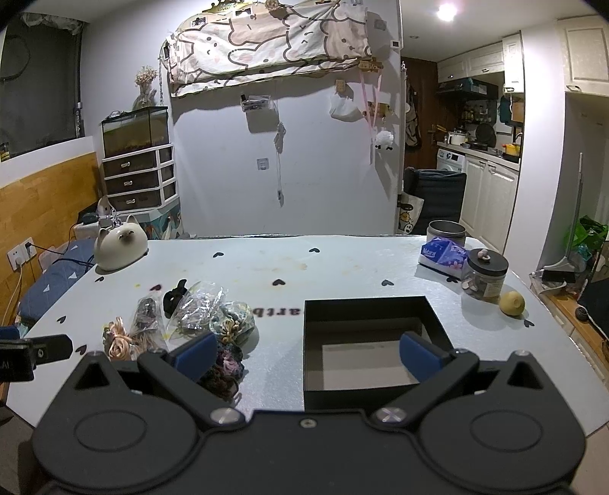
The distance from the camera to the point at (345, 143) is 123.7 cm.
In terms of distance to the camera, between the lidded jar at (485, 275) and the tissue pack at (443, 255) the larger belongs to the tissue pack.
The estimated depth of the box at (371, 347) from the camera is 42.4 cm.
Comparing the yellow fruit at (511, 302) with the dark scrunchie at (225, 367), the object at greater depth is the yellow fruit.
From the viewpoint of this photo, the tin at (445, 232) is 68.2 cm away.
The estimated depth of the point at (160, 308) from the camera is 52.1 cm.
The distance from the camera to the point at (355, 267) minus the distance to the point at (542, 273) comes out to -71.3 cm.
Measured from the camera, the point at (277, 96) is 113.2 cm away.
